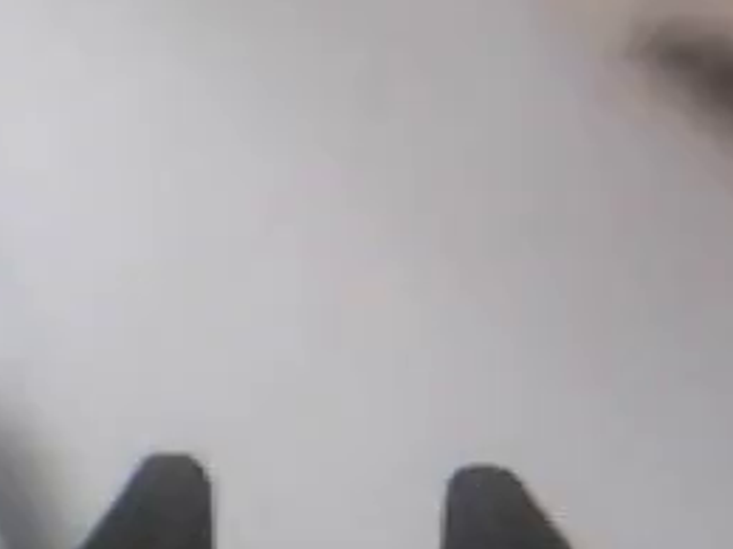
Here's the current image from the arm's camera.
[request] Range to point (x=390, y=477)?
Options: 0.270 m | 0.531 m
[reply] 0.270 m
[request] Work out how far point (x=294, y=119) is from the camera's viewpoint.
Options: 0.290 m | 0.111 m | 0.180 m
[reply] 0.290 m
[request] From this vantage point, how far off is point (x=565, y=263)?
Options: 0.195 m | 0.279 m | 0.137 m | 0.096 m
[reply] 0.279 m
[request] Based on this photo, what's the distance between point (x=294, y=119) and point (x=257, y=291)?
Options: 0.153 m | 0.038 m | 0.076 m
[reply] 0.038 m
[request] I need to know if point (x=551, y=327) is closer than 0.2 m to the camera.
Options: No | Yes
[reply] No
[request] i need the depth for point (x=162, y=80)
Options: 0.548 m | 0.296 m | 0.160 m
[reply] 0.296 m
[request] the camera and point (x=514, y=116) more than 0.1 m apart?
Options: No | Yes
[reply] Yes
